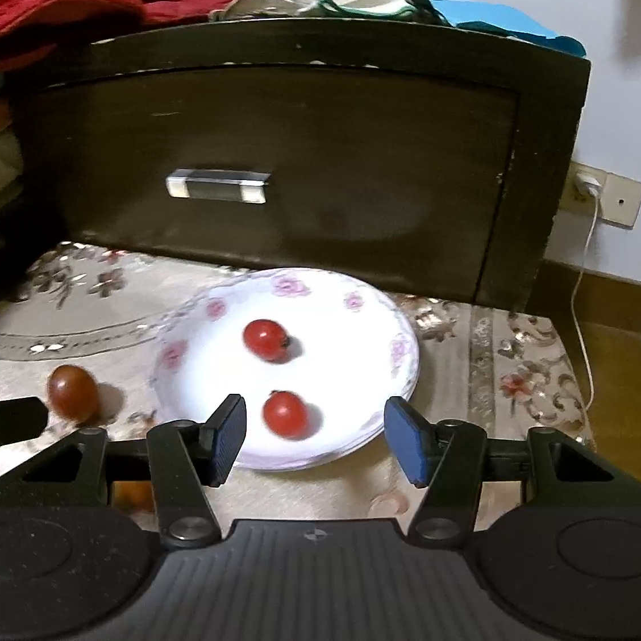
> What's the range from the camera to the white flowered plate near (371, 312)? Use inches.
The white flowered plate near (371, 312) appears at a camera distance of 12.2 inches.
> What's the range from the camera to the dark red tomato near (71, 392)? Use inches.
The dark red tomato near (71, 392) appears at a camera distance of 9.5 inches.
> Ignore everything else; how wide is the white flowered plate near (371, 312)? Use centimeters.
Edge to edge, the white flowered plate near (371, 312) spans 17.4 centimeters.
